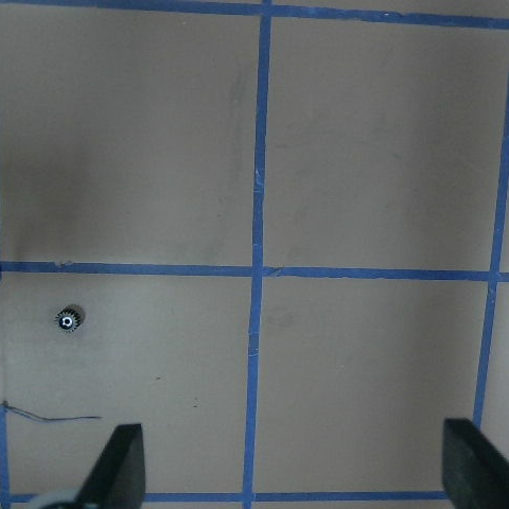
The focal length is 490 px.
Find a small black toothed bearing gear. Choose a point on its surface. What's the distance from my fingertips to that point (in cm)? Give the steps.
Where the fingertips would meet: pixel (289, 432), depth ≈ 16.0 cm
Small black toothed bearing gear: pixel (71, 317), depth ≈ 46.9 cm
Forward = object depth - fingertip depth = 46.9 - 16.0 = 30.9 cm
Right of the fingertips ≈ -18.5 cm
Down from the fingertips ≈ 0.2 cm
Distance = sqrt(forward^2 + right^2 + down^2) = sqrt(30.9^2 + (-18.5)^2 + 0.2^2) = 36.0 cm
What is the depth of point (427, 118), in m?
0.467
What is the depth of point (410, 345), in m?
0.501
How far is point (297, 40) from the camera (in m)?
0.449
